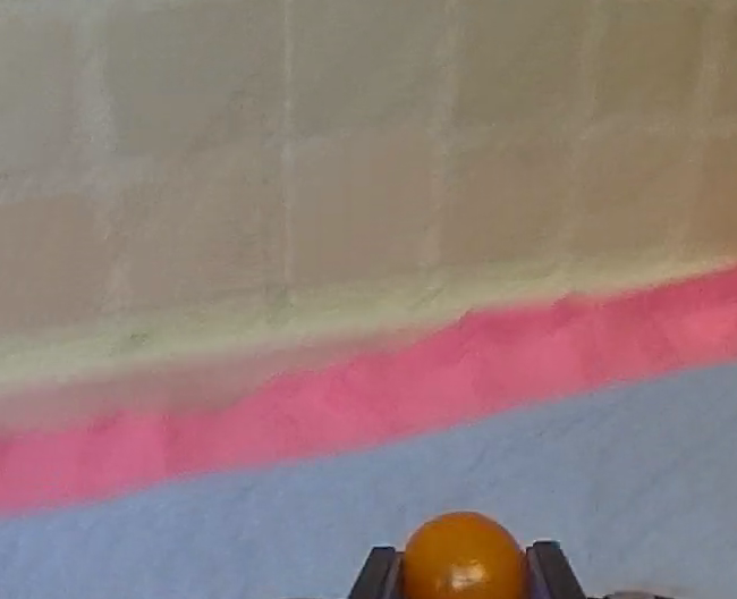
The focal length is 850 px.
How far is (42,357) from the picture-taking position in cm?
38.6

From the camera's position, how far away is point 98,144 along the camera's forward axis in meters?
0.35

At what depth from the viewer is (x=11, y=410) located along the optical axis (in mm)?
377

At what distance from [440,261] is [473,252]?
0.02m

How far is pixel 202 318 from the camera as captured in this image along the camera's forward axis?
0.41 metres

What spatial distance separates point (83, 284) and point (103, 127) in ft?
0.25

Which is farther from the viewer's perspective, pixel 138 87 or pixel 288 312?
pixel 288 312

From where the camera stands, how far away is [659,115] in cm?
42.0

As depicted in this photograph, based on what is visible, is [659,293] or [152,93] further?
[659,293]

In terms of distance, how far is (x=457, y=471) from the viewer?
1.167 ft

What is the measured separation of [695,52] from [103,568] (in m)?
0.37

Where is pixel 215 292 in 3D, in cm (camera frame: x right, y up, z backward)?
(-7.3, 0.4, -40.2)

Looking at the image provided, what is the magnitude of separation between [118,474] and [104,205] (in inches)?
4.60

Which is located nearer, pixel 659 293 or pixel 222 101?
pixel 222 101

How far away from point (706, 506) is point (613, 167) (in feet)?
0.61

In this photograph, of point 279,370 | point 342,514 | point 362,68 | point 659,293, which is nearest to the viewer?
point 342,514

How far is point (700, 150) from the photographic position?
0.44 meters

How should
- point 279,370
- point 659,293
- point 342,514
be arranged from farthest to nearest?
point 659,293 → point 279,370 → point 342,514

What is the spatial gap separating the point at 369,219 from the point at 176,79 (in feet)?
0.38

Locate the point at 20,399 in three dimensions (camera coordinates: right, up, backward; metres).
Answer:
(-0.167, -0.045, -0.378)

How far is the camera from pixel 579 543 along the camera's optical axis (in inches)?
12.63

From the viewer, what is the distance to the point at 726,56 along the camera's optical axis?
1.349 ft

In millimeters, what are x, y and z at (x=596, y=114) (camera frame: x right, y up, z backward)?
(113, 95, -409)
